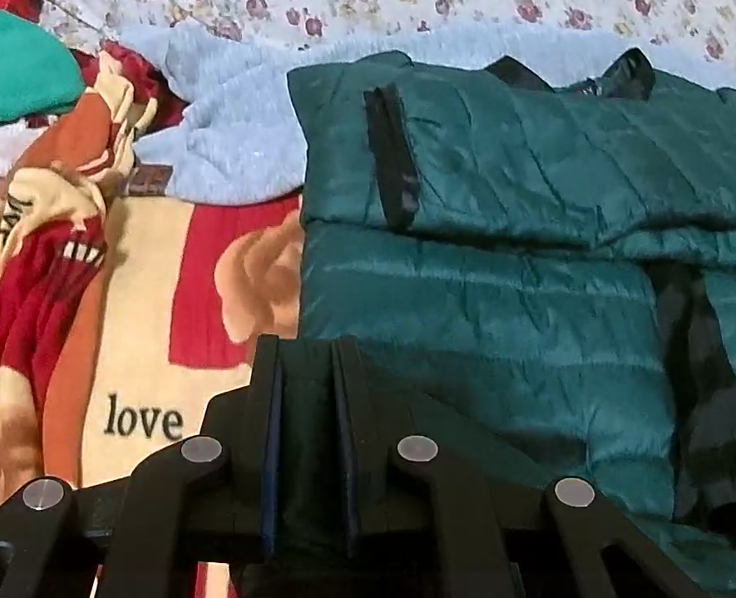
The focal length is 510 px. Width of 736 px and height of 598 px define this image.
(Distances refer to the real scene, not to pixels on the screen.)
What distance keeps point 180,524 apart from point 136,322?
27.1 centimetres

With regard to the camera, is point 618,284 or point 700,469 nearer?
point 700,469

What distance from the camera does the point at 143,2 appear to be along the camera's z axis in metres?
0.483

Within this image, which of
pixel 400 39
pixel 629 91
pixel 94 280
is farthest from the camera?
pixel 400 39

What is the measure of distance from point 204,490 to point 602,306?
259 mm

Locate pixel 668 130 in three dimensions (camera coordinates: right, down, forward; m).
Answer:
(0.220, -0.110, 0.309)

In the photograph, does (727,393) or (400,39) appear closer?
(727,393)

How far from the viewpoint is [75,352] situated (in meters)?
0.286

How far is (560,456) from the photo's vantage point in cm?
22.4

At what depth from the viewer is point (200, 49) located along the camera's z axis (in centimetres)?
44.5

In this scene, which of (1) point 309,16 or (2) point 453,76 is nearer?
(2) point 453,76

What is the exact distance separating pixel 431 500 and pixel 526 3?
1.818 ft

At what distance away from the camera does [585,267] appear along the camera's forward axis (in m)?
0.294

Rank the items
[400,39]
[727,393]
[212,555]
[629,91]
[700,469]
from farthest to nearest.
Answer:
[400,39] > [629,91] > [727,393] > [700,469] > [212,555]

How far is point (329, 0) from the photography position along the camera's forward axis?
484 mm

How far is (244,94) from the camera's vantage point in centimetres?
45.2

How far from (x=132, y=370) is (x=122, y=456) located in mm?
56

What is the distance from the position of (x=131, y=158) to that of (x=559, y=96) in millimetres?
365

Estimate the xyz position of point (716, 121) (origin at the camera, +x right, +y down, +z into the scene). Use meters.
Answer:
(0.292, -0.130, 0.331)

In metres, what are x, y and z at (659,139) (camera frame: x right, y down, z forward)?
(0.205, -0.101, 0.301)

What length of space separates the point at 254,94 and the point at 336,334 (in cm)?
30.4

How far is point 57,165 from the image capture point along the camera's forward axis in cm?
35.3

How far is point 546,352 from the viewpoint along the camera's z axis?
0.258m
